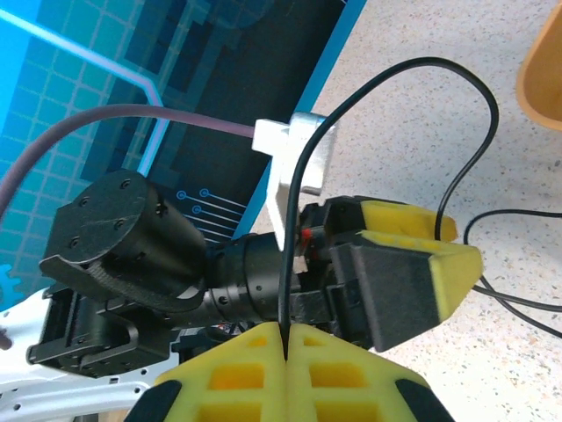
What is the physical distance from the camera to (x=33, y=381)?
0.873ft

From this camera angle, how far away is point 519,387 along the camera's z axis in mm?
261

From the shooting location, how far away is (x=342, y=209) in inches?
8.93

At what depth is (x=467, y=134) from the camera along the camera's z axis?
0.355m

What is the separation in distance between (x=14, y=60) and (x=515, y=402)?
0.675 metres

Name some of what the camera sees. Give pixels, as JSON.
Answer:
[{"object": "black cable", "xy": [294, 219]}]

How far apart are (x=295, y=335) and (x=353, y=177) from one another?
41.0cm

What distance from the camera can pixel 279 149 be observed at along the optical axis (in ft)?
0.607

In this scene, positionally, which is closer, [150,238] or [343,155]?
[150,238]

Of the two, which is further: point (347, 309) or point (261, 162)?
point (261, 162)

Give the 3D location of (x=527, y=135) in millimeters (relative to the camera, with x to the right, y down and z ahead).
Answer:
(222, -71, 308)

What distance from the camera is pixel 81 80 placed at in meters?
0.501

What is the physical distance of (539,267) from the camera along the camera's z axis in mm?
273

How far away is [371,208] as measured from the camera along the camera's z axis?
230mm

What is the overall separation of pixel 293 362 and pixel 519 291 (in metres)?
0.286

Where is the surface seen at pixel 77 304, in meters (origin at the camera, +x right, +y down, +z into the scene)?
(-0.139, 0.061, 0.231)

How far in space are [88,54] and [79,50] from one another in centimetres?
1.1
